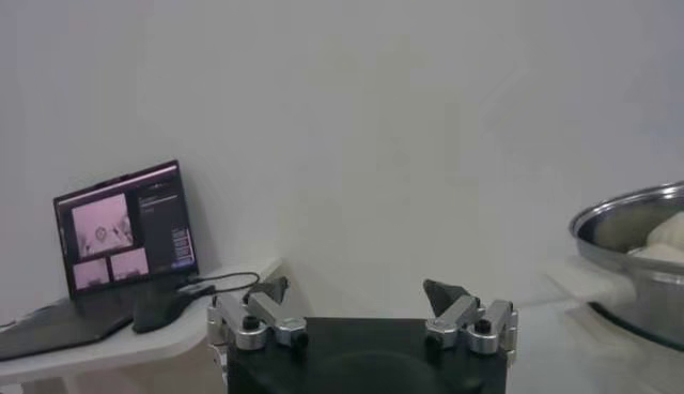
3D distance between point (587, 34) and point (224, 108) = 0.718 metres.
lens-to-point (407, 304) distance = 0.734 metres.
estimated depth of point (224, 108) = 0.773 metres.
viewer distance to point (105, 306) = 0.665 metres.
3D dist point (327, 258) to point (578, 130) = 0.544 metres.
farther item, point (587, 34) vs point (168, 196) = Point (168, 196).
